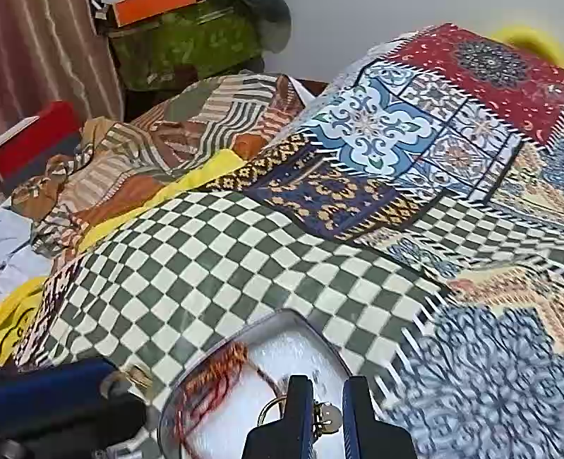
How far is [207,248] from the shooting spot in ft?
0.97

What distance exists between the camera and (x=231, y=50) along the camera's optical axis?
1555mm

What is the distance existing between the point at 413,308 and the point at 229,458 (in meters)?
0.13

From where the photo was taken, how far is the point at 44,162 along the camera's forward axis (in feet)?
3.33

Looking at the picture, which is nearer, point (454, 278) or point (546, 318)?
point (546, 318)

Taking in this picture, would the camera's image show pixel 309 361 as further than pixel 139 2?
No

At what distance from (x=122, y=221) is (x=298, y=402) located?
0.42 m

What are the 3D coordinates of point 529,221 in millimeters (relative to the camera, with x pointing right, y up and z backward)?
(225, 13, -356)

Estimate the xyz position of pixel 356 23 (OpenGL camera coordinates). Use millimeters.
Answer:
(242, 727, -1397)

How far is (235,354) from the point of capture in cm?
21.4

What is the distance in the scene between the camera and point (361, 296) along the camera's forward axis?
0.25 metres

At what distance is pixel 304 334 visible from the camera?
0.22 metres

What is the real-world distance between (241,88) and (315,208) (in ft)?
2.56

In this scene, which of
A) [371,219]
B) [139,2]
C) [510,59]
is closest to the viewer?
[371,219]

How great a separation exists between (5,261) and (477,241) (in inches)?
29.07

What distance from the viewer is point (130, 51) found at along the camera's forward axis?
1.50 m

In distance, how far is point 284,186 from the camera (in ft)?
1.19
